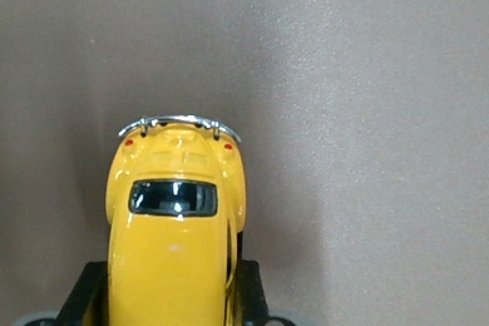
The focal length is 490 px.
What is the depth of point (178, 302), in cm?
13.5
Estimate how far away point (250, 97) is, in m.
0.166
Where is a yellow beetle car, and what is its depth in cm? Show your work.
Pixel: (176, 199)
Opposite edges: (110, 256), (236, 260)
Span in the image = sqrt((236 - 110)^2 + (260 - 256)^2) = 126 px
Physical span ≈ 3.7 cm
Depth = focal length * physical span / span in the image = 490 * 3.7 / 126 = 14.4 cm
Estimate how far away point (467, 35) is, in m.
0.165
